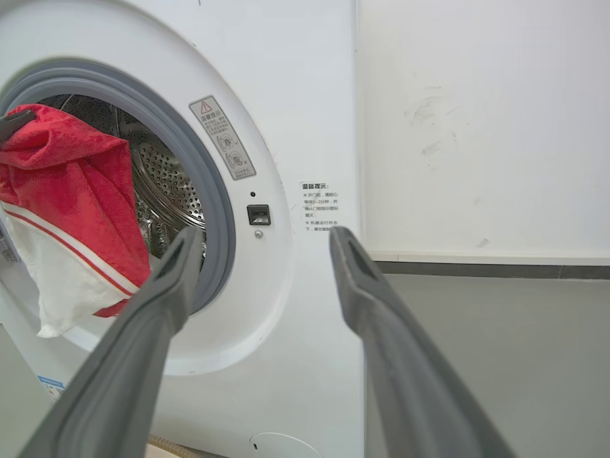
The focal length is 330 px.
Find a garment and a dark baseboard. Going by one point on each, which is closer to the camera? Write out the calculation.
Garment: at (62, 162), depth ≈ 30.0 cm
Dark baseboard: at (591, 272), depth ≈ 77.7 cm
Comparison: 30.0 < 77.7
Closer: garment
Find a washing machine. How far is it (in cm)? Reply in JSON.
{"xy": [205, 62], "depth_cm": 26.8}
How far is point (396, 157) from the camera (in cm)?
81.1
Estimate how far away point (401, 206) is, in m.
0.86
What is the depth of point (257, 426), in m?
0.47
